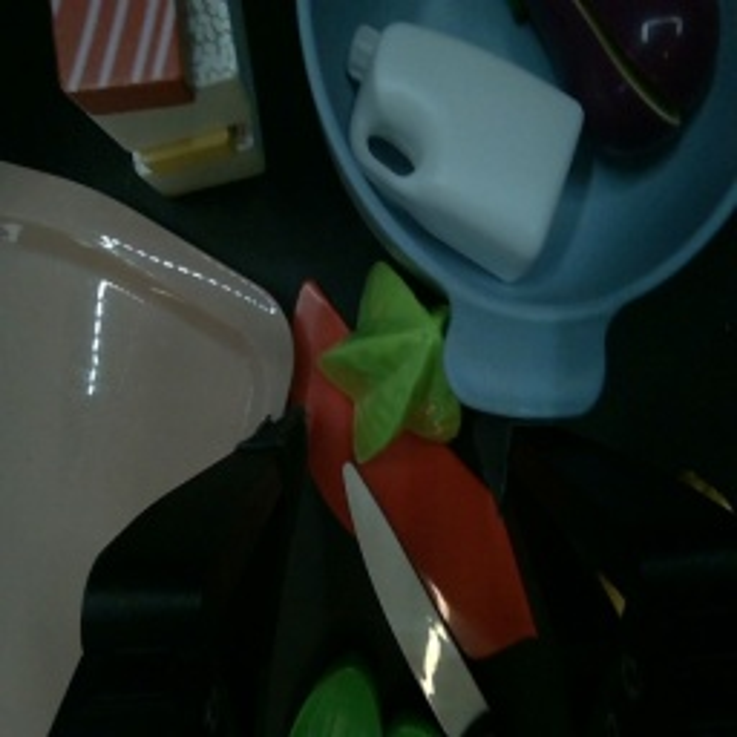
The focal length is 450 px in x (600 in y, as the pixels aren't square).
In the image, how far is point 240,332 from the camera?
14.7 centimetres

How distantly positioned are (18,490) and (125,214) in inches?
3.10

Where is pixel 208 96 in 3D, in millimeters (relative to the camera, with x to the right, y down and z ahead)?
(-39, -48, 107)

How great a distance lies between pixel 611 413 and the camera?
0.149 m

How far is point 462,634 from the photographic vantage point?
14.6 cm

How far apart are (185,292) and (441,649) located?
121mm

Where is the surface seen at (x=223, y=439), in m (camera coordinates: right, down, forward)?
(-0.049, 0.018, 0.149)

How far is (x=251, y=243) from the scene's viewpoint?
14.8 cm

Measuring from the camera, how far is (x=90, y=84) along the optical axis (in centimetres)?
9.3

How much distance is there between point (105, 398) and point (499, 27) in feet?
0.516

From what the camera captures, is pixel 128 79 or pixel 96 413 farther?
pixel 96 413

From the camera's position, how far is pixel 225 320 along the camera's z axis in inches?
5.81

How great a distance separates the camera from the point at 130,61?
0.093m

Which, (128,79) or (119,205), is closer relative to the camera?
(128,79)

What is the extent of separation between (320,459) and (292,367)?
0.079 feet

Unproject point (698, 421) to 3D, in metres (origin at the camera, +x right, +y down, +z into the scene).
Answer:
(0.108, 0.014, 0.148)

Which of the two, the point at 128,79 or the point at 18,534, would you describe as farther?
the point at 18,534

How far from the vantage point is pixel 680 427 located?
148 millimetres

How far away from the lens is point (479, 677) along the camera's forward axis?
147 millimetres

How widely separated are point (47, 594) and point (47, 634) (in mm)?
10

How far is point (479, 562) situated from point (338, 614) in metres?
0.048
